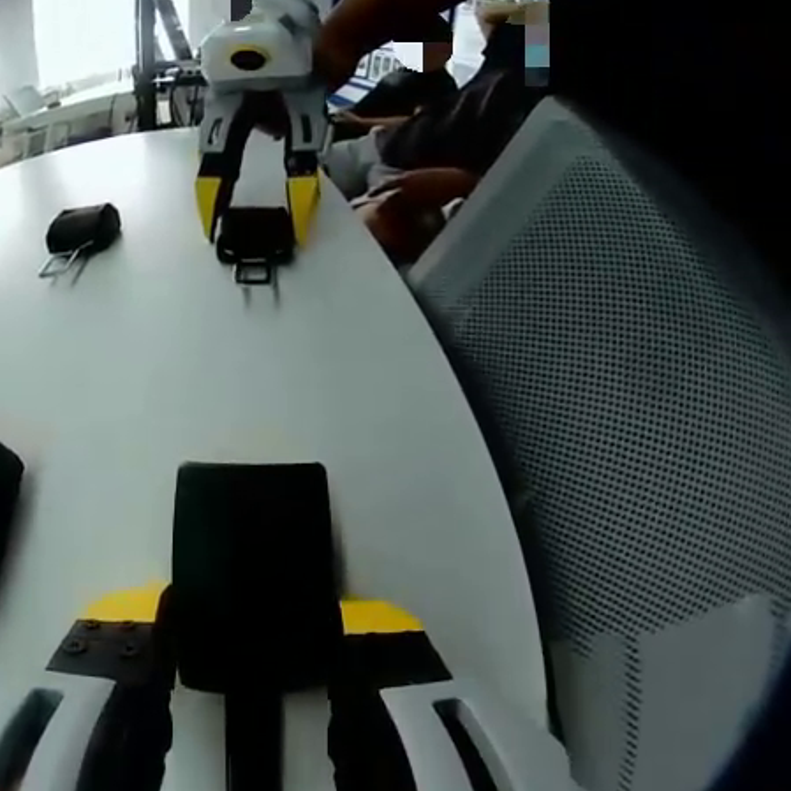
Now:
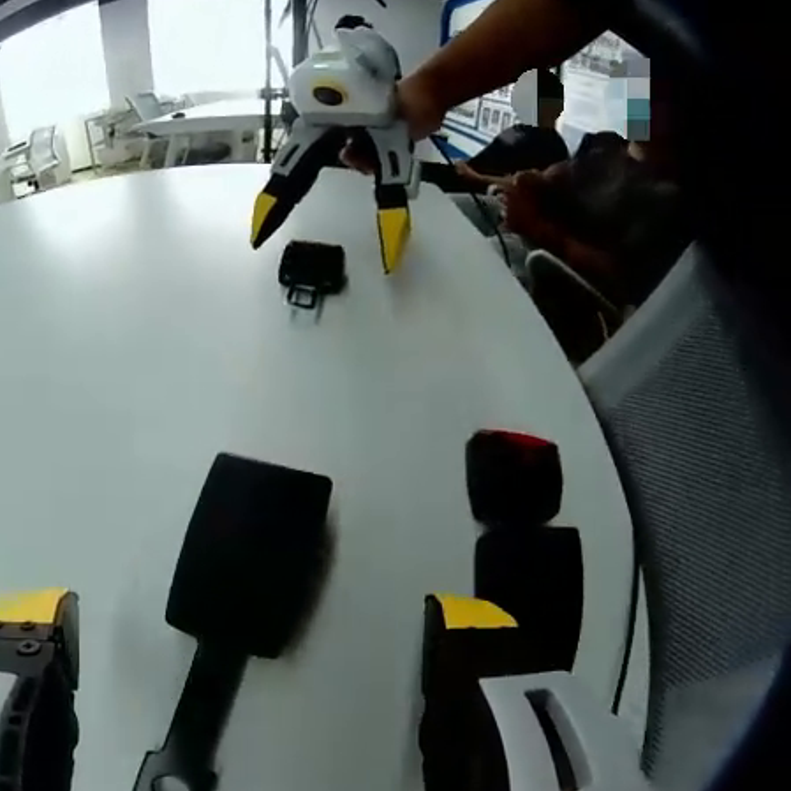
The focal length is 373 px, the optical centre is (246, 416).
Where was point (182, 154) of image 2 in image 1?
[61, 143]
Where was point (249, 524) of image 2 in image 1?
out of view
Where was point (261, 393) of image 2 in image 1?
[5, 362]
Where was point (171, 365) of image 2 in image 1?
out of view
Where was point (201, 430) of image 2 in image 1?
out of view
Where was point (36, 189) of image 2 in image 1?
out of view
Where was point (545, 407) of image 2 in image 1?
[338, 315]
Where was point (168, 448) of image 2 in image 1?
out of view
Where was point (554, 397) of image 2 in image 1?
[356, 303]
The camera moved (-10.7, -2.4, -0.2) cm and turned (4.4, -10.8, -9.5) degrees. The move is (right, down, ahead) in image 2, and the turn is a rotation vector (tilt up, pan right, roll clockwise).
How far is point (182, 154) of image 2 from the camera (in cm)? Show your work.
Match in image 1: (61, 143)
Lens distortion: too large to triangulate
Depth ~ 176.6 cm
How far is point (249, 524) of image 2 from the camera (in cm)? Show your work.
Match in image 1: out of view, so can't triangulate
Depth ~ 13.3 cm
